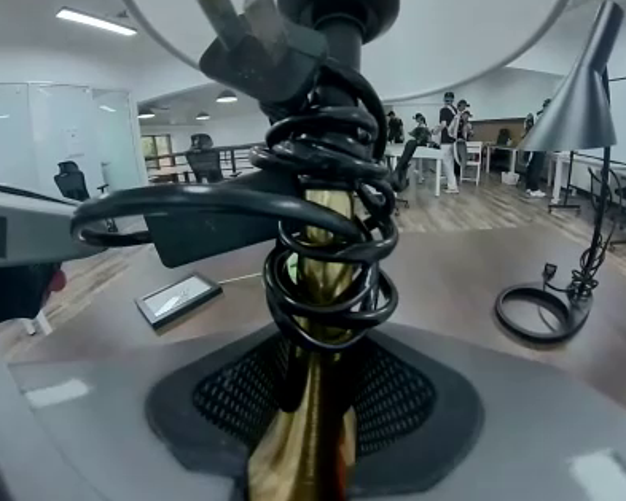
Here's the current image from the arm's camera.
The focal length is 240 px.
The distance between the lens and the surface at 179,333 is 1.2 ft.
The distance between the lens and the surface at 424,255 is 1.8 ft.
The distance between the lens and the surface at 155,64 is 9.6 ft.
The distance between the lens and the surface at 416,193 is 11.7 ft.
